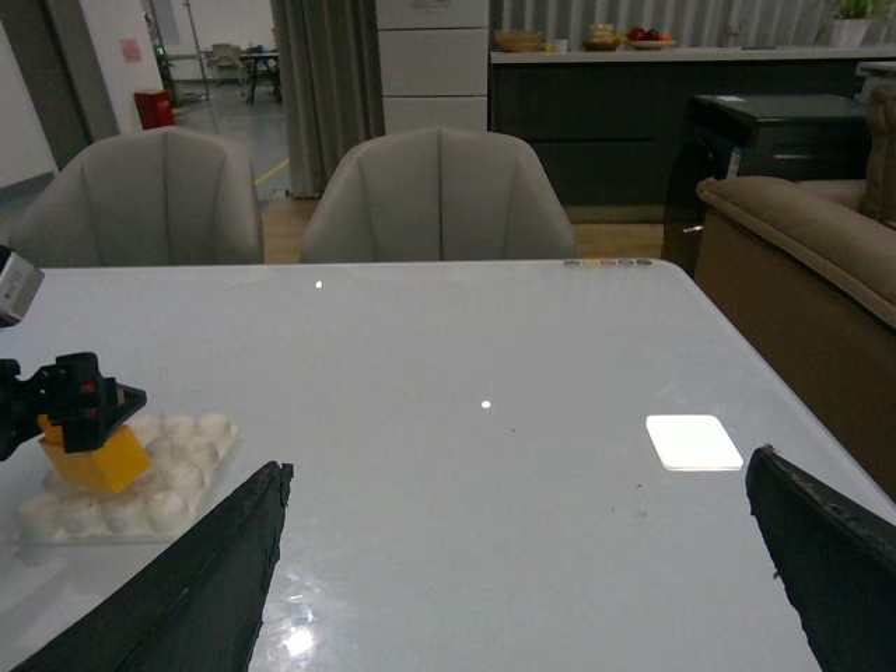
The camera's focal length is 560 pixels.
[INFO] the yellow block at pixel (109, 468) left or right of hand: Left
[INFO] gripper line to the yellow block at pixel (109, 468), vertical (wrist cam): Down by 20.0 cm
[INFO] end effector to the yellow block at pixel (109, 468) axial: 21.4 cm
